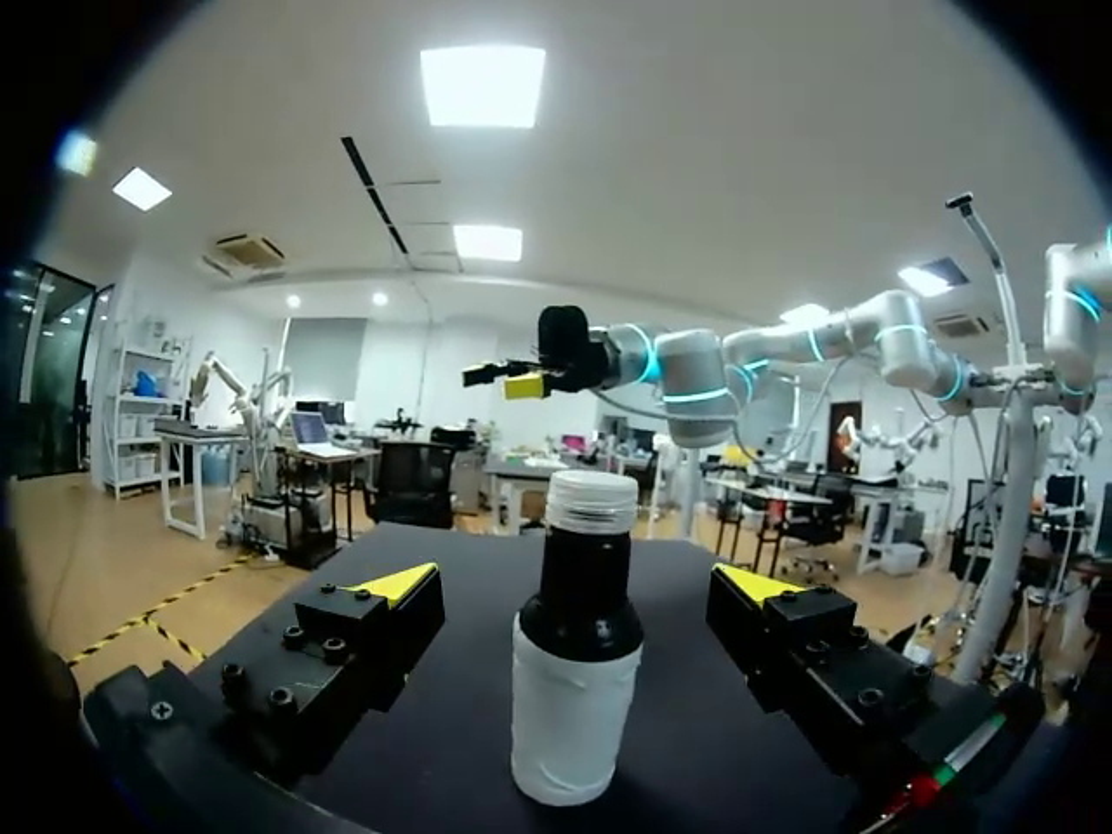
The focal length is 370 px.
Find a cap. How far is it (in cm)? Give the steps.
Position in the image: (588, 503)
Edge pixels: (547, 497), (635, 508)
Apparent size = sqrt((635 - 547)^2 + (508 - 497)^2) = 89 px
True size: about 3.7 cm
Depth = focal length * true size / apparent size = 370 * 3.7 / 89 = 15.4 cm
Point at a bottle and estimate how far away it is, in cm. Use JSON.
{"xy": [577, 633], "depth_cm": 13.7}
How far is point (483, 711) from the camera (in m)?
0.211
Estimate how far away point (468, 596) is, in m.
0.425
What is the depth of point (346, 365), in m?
4.286
